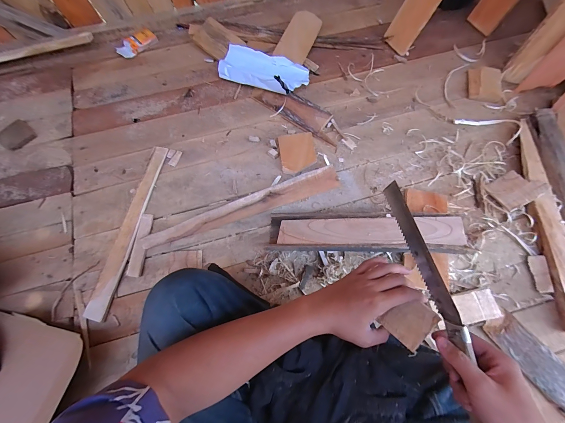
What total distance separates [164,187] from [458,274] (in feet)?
2.43

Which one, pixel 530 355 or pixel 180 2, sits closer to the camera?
pixel 530 355

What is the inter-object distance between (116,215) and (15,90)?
1.840ft

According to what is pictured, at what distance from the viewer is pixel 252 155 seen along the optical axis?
0.70 m

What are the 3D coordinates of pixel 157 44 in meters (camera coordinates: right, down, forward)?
(-0.403, -0.538, 0.820)

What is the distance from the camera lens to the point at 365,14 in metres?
0.87

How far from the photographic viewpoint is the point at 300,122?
0.72m

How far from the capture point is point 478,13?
821 mm

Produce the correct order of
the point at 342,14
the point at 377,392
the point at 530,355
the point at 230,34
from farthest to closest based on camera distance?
the point at 342,14 → the point at 230,34 → the point at 530,355 → the point at 377,392

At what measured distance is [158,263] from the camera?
2.020 ft

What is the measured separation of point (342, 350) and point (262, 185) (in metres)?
0.42

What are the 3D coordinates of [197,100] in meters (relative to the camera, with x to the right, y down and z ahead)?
(-0.253, -0.333, 0.761)

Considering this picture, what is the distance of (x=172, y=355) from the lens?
0.30 metres

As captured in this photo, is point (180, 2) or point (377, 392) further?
point (180, 2)

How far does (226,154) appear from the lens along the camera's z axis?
0.70 meters

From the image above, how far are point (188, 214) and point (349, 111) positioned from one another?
53.7cm

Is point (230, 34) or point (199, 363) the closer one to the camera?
point (199, 363)

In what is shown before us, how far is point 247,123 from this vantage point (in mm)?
731

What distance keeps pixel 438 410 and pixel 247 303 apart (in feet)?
0.97

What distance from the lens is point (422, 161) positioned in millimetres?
677

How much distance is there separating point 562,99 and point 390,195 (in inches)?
28.61

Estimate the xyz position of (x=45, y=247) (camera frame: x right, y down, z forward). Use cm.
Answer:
(-59.0, 9.0, 63.4)

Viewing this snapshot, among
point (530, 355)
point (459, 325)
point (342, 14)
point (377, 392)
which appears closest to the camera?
point (459, 325)
